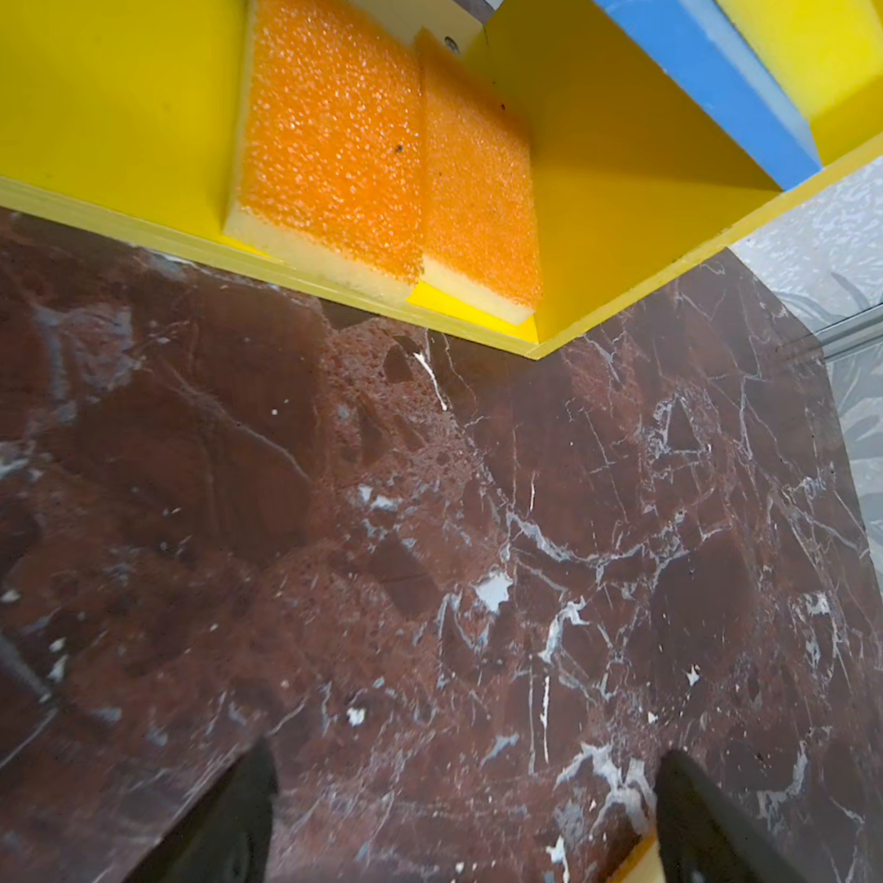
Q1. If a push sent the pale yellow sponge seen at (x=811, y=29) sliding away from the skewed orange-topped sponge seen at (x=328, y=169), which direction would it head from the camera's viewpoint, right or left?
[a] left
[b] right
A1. [b] right

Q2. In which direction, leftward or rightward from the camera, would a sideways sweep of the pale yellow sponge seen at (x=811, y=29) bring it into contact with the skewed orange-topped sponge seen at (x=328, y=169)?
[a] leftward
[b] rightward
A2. [a] leftward

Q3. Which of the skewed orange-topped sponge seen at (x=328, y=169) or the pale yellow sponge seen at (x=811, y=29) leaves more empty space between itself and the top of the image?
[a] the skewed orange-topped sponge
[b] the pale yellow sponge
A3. [a] the skewed orange-topped sponge

